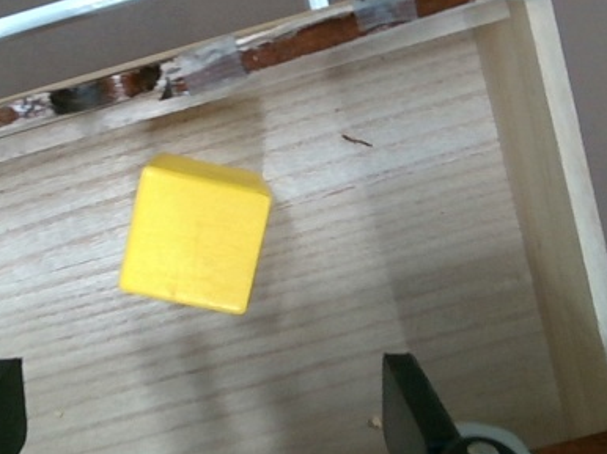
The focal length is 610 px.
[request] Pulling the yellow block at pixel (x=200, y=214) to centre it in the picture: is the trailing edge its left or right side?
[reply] left
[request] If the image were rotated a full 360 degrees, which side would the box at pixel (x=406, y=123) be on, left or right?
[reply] right
